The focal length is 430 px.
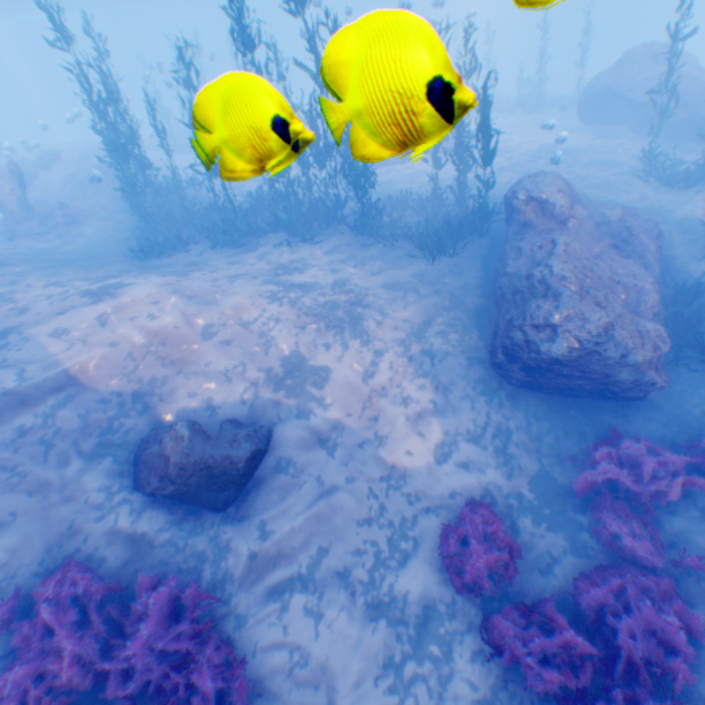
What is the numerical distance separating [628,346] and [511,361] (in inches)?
86.9

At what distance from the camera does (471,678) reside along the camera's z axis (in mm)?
6236

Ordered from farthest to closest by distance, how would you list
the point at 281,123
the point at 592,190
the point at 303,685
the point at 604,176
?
the point at 604,176 > the point at 592,190 > the point at 303,685 > the point at 281,123

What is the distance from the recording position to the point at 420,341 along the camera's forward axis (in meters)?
9.92

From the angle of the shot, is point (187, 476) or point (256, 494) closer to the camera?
point (187, 476)

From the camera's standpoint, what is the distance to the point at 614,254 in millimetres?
10455

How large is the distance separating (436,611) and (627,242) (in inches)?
382

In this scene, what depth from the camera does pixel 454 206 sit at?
1550cm

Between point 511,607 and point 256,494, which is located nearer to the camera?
point 511,607

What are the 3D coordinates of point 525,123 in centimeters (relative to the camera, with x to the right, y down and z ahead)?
(1145, -1521, 2717)

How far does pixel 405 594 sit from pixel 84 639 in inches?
179

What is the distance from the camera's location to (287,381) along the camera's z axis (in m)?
9.30

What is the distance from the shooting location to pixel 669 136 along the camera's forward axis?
19.2 metres

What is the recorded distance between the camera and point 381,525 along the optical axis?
7.67m

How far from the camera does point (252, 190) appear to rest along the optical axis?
20.5 meters

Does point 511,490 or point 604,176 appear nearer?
point 511,490

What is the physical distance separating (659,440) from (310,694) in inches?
291

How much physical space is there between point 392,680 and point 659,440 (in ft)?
20.9

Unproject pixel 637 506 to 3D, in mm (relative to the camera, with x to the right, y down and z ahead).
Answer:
(5068, 2718, 7644)

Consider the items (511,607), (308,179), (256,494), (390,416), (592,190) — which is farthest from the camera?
(592,190)

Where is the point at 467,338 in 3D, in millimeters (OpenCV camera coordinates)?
(2726, -357, 10055)

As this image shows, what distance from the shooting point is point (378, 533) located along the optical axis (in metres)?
7.59

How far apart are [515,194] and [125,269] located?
11.6 m
